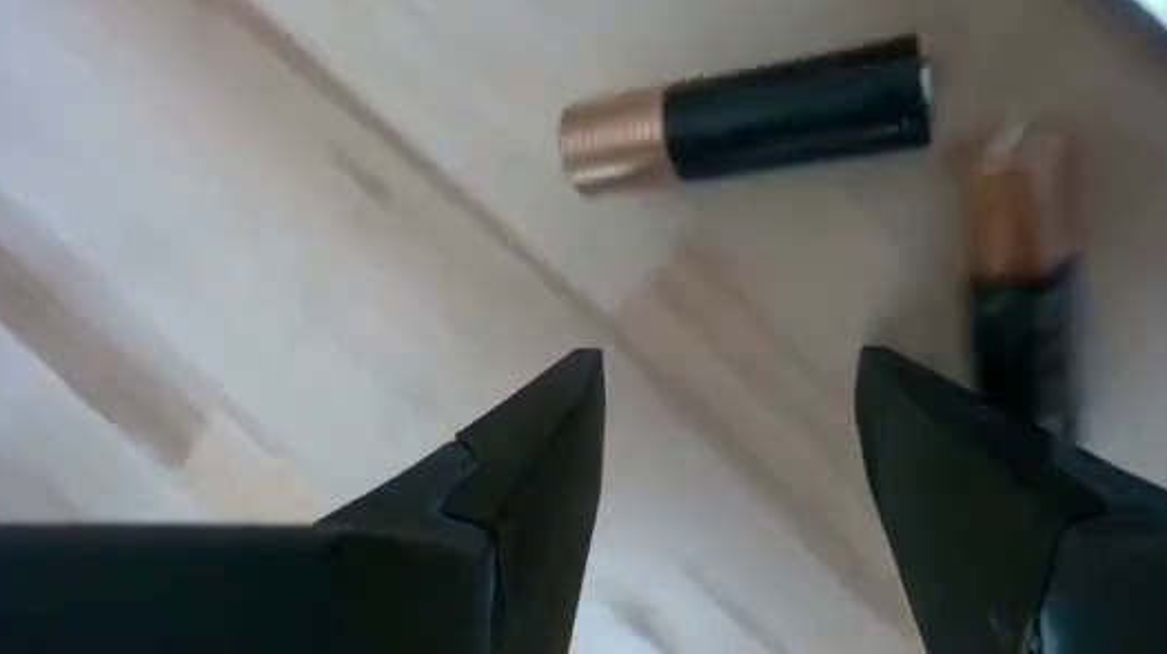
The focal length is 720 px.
Input: For a two-finger grasp, how wide is the black-and-copper cylindrical battery near (835, 107)? [mm] Return JSON.
Output: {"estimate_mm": 13}
Input: What length does the black-and-copper cylindrical battery near (835, 107) have? [mm] Return JSON.
Output: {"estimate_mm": 53}
Input: At what distance from the camera does the black-and-copper cylindrical battery near (835, 107) appear? [mm] Return JSON.
Output: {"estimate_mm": 91}
